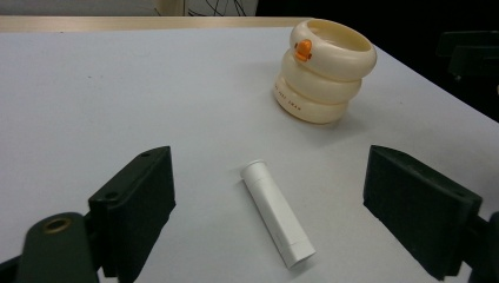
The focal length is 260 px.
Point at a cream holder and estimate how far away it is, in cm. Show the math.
Location: (334, 51)
Opposite edges: (292, 32), (372, 67)
Size in the image = sqrt((372 - 292)**2 + (67 - 32)**2) = 87 px
Real size ~ 9.5 cm
Distance from the camera = focal length * real size / size in the image = 260 * 9.5 / 87 = 28.4 cm
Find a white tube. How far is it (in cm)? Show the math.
Location: (290, 238)
Opposite edges: (250, 162), (301, 259)
Size in the image = sqrt((301 - 250)**2 + (259 - 162)**2) = 110 px
Real size ~ 8.8 cm
Distance from the camera = focal length * real size / size in the image = 260 * 8.8 / 110 = 20.8 cm
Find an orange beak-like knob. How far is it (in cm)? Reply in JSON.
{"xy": [304, 45], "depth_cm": 26.8}
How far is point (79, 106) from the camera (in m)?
0.258
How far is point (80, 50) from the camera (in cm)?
32.6
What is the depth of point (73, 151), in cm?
22.1
